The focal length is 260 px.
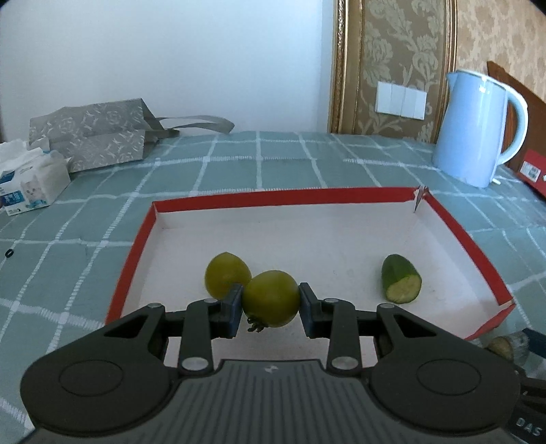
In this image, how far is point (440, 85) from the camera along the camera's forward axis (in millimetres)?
556

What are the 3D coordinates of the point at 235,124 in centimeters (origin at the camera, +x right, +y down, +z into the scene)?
(-10.1, -29.4, 68.3)

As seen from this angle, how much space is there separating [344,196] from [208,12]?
2.065 ft

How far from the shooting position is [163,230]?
9.89 inches

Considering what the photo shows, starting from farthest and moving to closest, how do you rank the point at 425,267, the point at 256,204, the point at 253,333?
the point at 256,204
the point at 425,267
the point at 253,333

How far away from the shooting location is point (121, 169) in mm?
398

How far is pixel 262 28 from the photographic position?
1.740ft

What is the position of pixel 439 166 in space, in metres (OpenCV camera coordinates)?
(0.353, -0.127, 0.442)

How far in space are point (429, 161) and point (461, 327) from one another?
0.422 metres

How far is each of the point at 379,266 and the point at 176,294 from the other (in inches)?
7.03

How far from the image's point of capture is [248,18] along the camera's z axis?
508mm

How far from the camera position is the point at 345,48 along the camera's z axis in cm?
49.5

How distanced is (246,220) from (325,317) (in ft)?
0.580

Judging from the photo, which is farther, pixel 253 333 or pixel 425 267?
pixel 425 267

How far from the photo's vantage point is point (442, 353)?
0.055 metres

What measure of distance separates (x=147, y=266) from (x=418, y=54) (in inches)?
31.40

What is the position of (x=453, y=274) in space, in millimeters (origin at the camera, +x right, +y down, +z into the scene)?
(184, 47, 207)

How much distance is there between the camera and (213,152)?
44.4 cm

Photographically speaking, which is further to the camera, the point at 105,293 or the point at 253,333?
the point at 105,293

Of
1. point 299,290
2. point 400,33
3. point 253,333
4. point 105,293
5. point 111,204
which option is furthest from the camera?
point 400,33

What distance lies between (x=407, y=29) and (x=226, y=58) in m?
0.511

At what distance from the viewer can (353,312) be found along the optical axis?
0.295ft

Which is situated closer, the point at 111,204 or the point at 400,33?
the point at 111,204
